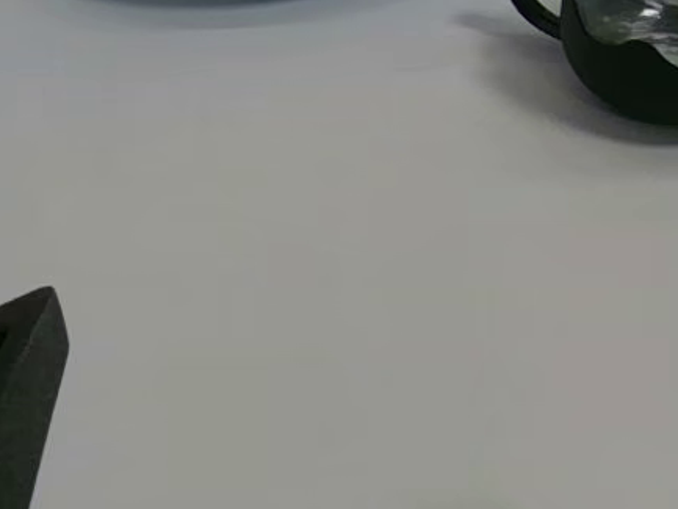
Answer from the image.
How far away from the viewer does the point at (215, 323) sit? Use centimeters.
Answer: Estimated at 25 centimeters.
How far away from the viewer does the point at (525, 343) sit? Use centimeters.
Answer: Estimated at 24 centimeters.
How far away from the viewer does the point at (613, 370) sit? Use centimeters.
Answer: Estimated at 23 centimeters.
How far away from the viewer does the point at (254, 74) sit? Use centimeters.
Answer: Estimated at 34 centimeters.
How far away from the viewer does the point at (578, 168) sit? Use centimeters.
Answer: Estimated at 29 centimeters.
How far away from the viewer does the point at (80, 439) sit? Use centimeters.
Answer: Estimated at 23 centimeters.
